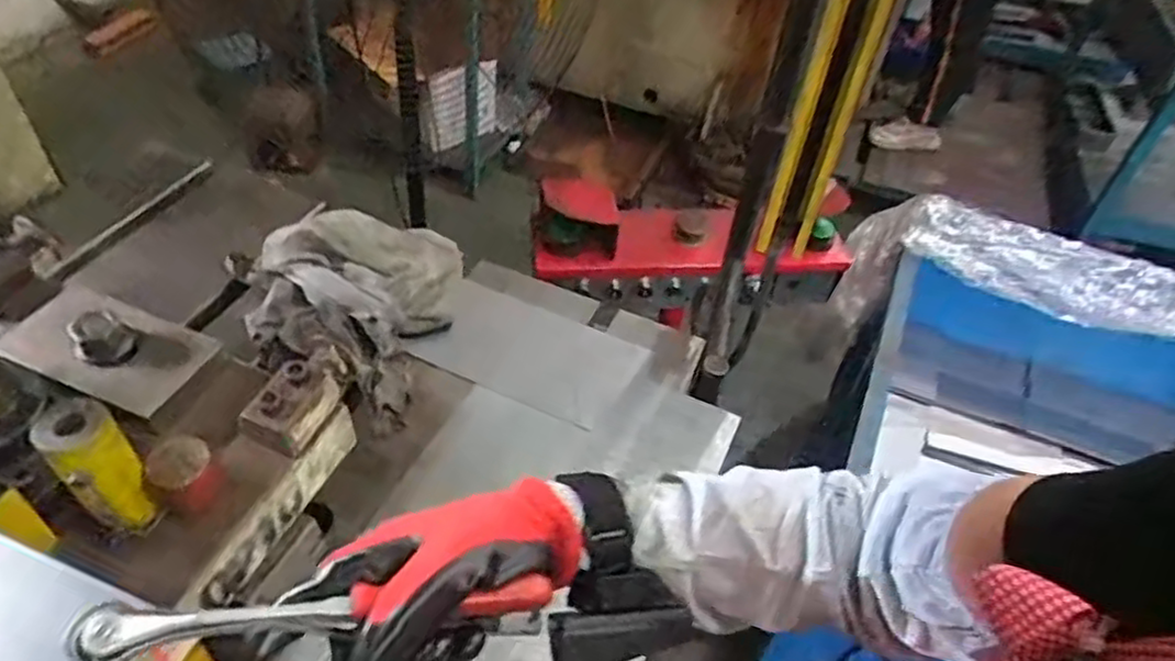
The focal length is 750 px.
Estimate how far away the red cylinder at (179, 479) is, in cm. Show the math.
Endpoints: (156, 443), (214, 502)
True span ~ 5.6 cm
Span in pixels = sqrt((214 - 156)**2 + (502 - 443)**2) = 83 px
Distance from the camera = focal length * true span / span in pixels = 750 * 5.6 / 83 = 50.6 cm
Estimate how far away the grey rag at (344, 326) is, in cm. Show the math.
Endpoints: (457, 244), (369, 424)
True span ~ 21.0 cm
Span in pixels = sqrt((457 - 369)**2 + (424 - 244)**2) = 200 px
Distance from the camera = focal length * true span / span in pixels = 750 * 21.0 / 200 = 78.8 cm
